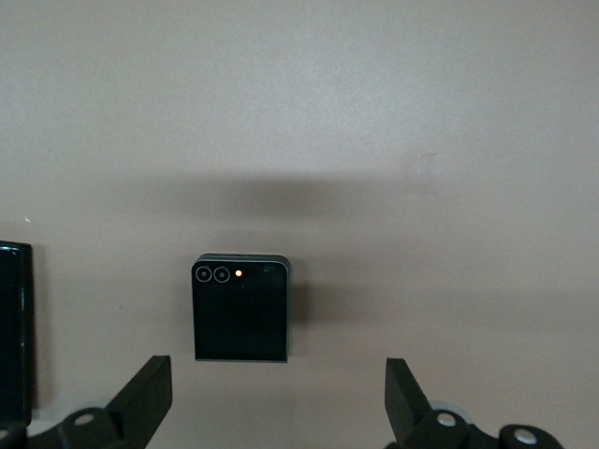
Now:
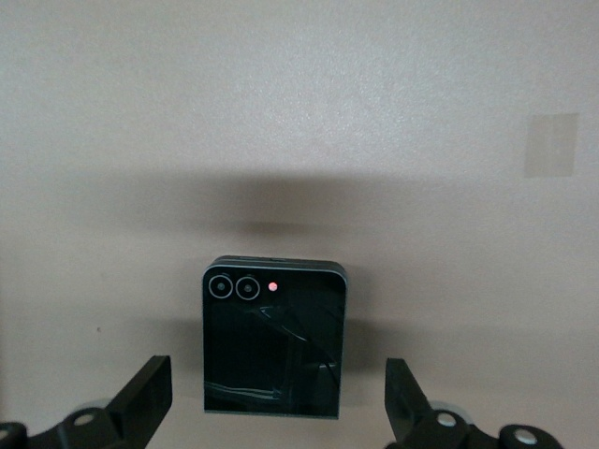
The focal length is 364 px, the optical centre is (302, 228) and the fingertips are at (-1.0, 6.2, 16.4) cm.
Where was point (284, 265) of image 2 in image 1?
[246, 258]
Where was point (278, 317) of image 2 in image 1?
[243, 293]
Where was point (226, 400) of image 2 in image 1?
[210, 352]
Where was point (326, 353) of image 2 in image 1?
[276, 316]
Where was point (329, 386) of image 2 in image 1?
[279, 340]
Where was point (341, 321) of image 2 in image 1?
[284, 295]
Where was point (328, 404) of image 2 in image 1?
[279, 352]
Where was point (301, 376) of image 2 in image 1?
[261, 333]
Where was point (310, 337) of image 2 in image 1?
[265, 306]
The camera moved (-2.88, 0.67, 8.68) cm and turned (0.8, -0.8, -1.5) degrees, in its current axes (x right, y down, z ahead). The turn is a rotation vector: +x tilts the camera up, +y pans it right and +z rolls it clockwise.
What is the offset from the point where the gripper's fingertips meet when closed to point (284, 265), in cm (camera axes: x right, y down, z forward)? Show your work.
In image 1: (246, 258)
Lens distortion: small
Without the rotation = (246, 258) rotated by (-0.8, 0.8, 1.5) degrees = (250, 262)
Disparity in x = 250 − 284 = -34 px
Pixels from centre = 250 − 302 = -52 px
Depth = (focal length × move right − pixels from centre × move ahead) / disparity = (364 × (-2.88) − (-52) × 8.68) / (-34) = (-1048.32 − (-451.36)) / (-34) = -596.96 / (-34) = 17.6 cm
Right of the camera = (x − centre x) × depth / focal length = (284 − 302) × 17.6 / 364 = -0.9 cm
Down from the camera = (y − centre y) × depth / focal length = (265 − 228) × 17.6 / 364 = 1.8 cm
Offset = (right, down, depth) − fingertips = (-0.9, 1.8, 17.6) − (-1.0, 6.2, 16.4) = (0.1, -4.4, 1.2) cm
Would the fingertips close on that exact spot? no
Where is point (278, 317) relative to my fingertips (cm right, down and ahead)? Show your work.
In image 1: (243, 293)
Lens distortion: small
Without the rotation = (243, 293) rotated by (-0.8, 0.8, 1.5) degrees = (246, 297)
Disparity in x = 246 − 278 = -32 px
Pixels from centre = 246 − 302 = -56 px
Depth = (focal length × move right − pixels from centre × move ahead) / disparity = (364 × (-2.88) − (-56) × 8.68) / (-32) = (-1048.32 − (-486.08)) / (-32) = -562.24 / (-32) = 17.6 cm
Right of the camera = (x − centre x) × depth / focal length = (278 − 302) × 17.6 / 364 = -1.2 cm
Down from the camera = (y − centre y) × depth / focal length = (317 − 228) × 17.6 / 364 = 4.3 cm
Offset = (right, down, depth) − fingertips = (-1.2, 4.3, 17.6) − (-1.0, 6.2, 16.4) = (-0.2, -1.9, 1.2) cm
Would the fingertips close on that exact spot? maybe
